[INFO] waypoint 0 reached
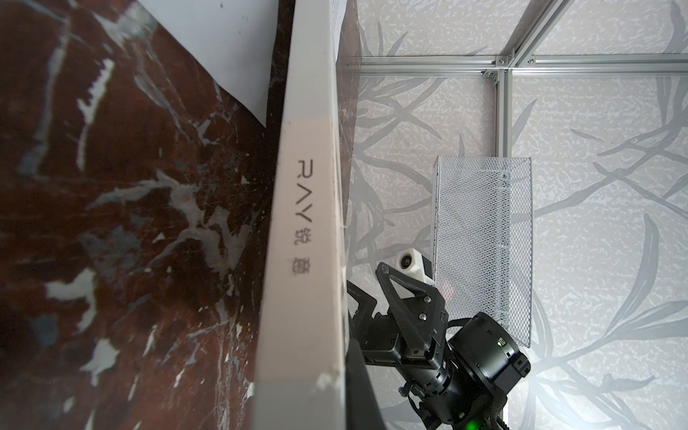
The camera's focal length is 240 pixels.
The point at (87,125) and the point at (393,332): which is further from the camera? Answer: the point at (393,332)
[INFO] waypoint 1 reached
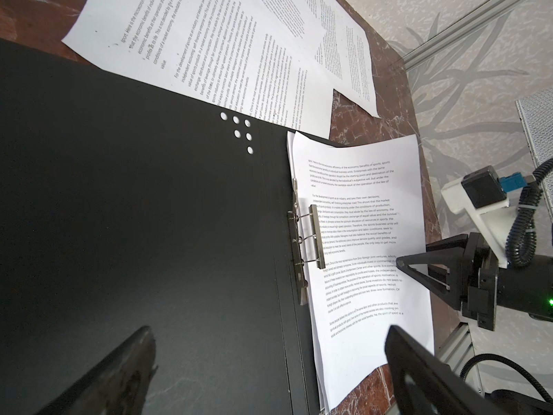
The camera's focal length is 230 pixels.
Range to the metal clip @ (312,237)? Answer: 26.4 centimetres
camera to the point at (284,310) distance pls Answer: 24.4 centimetres
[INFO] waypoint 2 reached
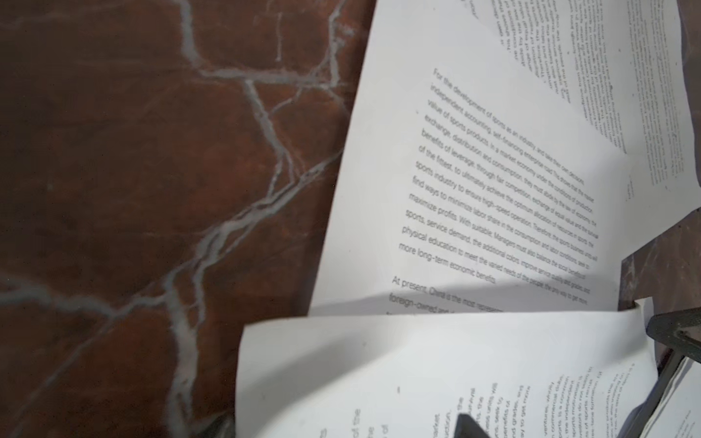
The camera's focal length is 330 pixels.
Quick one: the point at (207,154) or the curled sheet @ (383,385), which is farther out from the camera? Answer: the curled sheet @ (383,385)
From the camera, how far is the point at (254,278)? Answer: 10.0 centimetres
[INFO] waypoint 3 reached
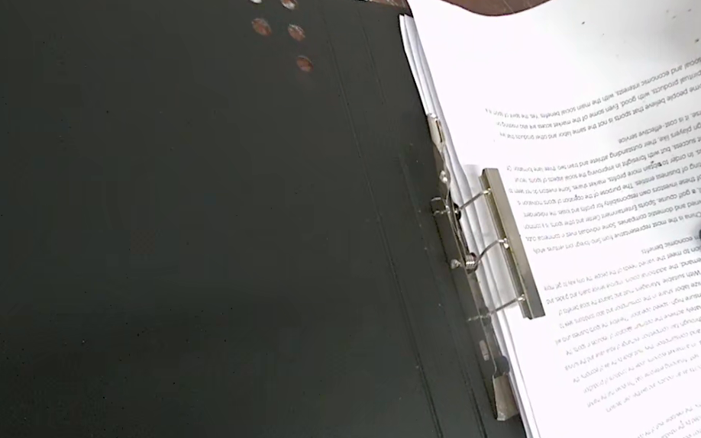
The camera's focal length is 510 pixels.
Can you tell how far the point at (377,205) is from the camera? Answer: 22.8 centimetres
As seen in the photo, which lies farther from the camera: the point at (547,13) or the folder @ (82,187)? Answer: the point at (547,13)
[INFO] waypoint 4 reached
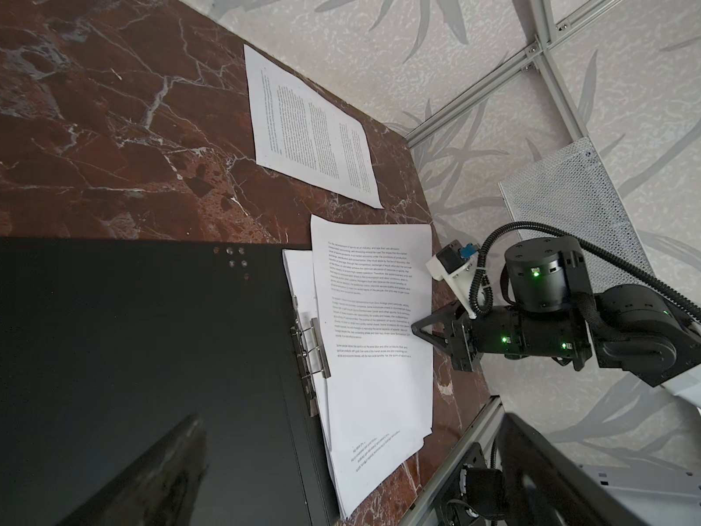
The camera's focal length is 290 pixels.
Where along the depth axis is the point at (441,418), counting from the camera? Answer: 54.7 centimetres
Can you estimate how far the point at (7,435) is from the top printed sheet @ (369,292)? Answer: 37.3 centimetres
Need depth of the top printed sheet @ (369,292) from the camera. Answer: 46.1 centimetres
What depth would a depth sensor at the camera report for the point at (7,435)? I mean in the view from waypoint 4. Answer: 18.4 centimetres
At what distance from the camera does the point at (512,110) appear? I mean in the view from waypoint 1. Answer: 57.7 centimetres
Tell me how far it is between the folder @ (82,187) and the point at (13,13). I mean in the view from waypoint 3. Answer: 5.9 centimetres
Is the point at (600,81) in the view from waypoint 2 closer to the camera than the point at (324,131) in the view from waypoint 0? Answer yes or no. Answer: no
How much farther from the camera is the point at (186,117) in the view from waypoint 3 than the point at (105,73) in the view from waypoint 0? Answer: 14.3 centimetres
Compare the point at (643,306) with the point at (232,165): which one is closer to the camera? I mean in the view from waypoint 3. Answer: the point at (232,165)
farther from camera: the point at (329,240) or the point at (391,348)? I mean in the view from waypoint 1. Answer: the point at (329,240)
